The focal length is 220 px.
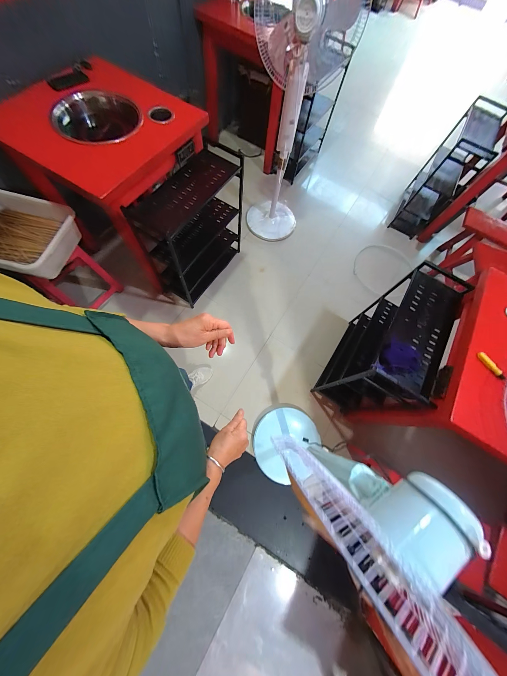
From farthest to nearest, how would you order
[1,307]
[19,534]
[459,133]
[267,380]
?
[459,133] → [267,380] → [1,307] → [19,534]

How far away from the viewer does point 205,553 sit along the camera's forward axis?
3.498 feet

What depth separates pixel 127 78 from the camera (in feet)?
3.28

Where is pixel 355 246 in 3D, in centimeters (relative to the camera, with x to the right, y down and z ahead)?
(82.0, -73.2, 175.5)

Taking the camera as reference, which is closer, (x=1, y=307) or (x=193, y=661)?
(x=1, y=307)

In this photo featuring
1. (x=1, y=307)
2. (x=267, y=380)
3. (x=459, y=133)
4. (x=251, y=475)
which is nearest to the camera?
(x=1, y=307)

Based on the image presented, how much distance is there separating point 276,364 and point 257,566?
100.3 cm

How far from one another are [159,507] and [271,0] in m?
2.81

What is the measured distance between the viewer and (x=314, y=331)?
150.5cm

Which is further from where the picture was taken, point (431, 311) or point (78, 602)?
point (431, 311)

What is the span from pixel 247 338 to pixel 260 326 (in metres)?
0.13

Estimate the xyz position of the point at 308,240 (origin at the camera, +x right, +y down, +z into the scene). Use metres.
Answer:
(0.421, -0.747, 1.678)

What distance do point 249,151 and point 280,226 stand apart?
959 mm

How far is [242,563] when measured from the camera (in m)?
1.05

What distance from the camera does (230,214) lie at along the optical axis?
4.164ft

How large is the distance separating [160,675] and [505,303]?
2.04 meters

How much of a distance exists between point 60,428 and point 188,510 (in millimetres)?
295

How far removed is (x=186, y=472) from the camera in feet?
0.80

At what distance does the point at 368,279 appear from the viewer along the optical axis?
5.769ft

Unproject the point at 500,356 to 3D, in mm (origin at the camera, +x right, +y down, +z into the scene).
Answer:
(840, 65, 743)

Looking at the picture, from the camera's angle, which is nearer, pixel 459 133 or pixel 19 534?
pixel 19 534

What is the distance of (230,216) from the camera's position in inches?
50.09

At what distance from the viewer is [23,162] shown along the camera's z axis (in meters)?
1.00
